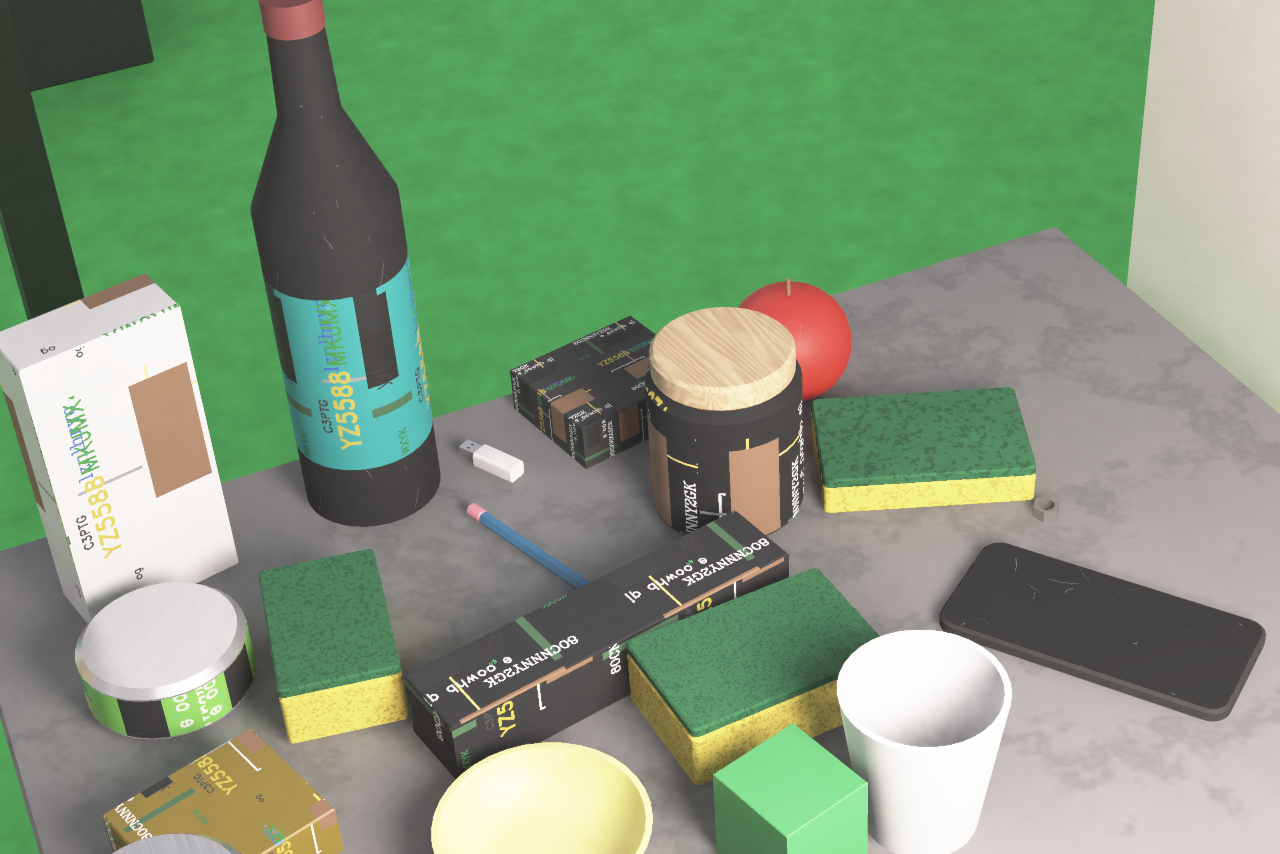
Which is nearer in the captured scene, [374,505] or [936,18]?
[374,505]

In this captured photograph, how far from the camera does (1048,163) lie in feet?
9.934

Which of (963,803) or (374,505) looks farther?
(374,505)

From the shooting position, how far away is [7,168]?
2.221 meters

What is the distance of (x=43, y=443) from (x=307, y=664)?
0.552 feet

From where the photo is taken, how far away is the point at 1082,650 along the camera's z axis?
3.398 feet

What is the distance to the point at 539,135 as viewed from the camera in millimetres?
3178

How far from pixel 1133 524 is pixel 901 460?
127mm

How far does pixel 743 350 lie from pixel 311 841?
0.333 meters

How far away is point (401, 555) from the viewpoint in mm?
1135

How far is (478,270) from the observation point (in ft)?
9.479

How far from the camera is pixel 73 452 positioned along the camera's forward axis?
1038 mm

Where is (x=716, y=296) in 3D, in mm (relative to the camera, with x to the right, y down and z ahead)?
(102, -174, 2805)

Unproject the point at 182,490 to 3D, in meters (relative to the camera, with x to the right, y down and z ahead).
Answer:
(-0.237, 0.033, 1.090)

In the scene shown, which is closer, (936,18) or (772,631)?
(772,631)

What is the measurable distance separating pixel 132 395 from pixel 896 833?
1.407ft

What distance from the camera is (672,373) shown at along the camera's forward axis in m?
1.075
